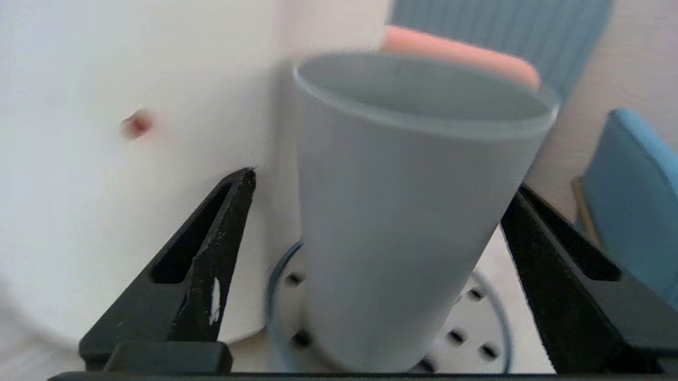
1. In this picture, how far from the camera is the cup wall at pixel [408, 222] (cm)?
Close to 9.5 cm.
2. Please report the distance between the lens and the point at [569, 363]. I need it in cm.
It's 8.2 cm away.
3. At what distance from the camera does the point at [285, 264] appear (cm)?
Around 19.0 cm.
4. For this image, determine the depth of the point at [525, 211]. I need it in cm.
10.2 cm or so.
5. Which lies at a shorter distance from the camera: the point at [265, 91] or the point at [494, 157]?
It's the point at [494, 157].
6. Find the distance between the point at [285, 264] and the cup wall at pixel [408, 222]. I need it in cm.
About 11.1 cm.
